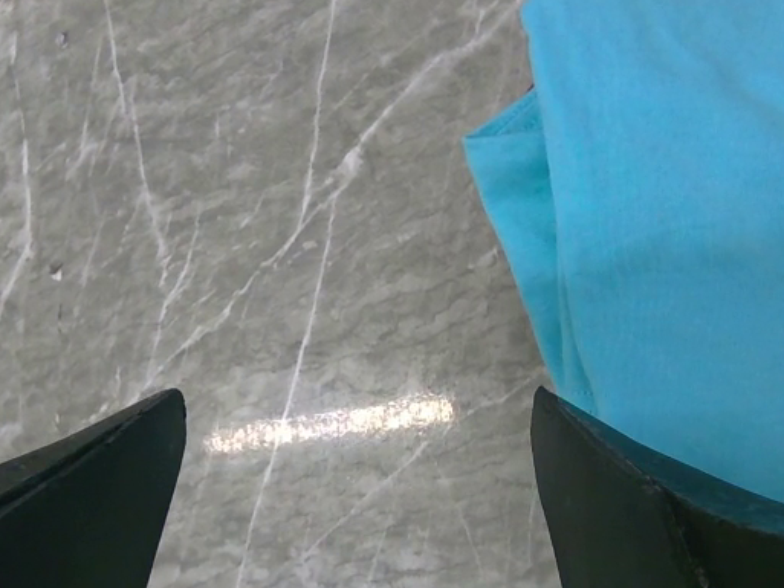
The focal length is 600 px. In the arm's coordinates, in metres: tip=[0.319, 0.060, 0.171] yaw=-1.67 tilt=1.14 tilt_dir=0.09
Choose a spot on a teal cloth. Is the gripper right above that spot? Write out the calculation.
Teal cloth: at (664, 184)
Spot straight below the gripper: (494, 438)
Error right in the image ≈ 0.080 m
Error up in the image ≈ 0.073 m
Image right, in the arm's axes = (cos(yaw), sin(yaw)) = (cos(-1.67), sin(-1.67)) = (-0.099, -0.995)
Image up, in the arm's axes = (-sin(yaw), cos(yaw)) = (0.995, -0.099)
Move = error right · image right + error up · image up = 0.080 · (-0.099, -0.995) + 0.073 · (0.995, -0.099) = (0.065, -0.087) m
Target = tip + move = (0.319, 0.060) + (0.065, -0.087) = (0.384, -0.027) m
Distance to move = √(0.065² + (-0.087)²) = 0.109 m
Lined up (within 0.02 m)? 0.109 ≥ 0.02, so no
